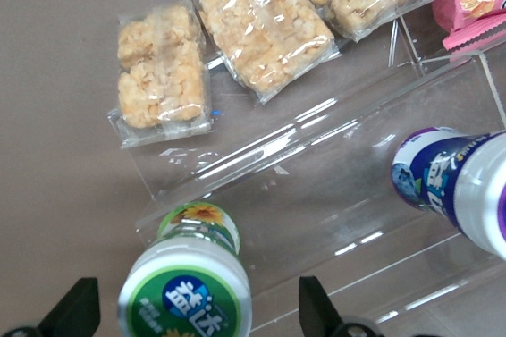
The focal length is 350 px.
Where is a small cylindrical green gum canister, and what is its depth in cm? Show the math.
Location: (185, 299)
Endpoints: (118, 304), (247, 278)
Size in the image = sqrt((247 - 118)^2 + (304 - 278)^2) = 132 px
Physical size ≈ 5.2 cm
Depth = focal length * physical size / size in the image = 350 * 5.2 / 132 = 13.8 cm
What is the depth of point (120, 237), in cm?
31.1
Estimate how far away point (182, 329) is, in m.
0.136
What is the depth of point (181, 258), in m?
0.133
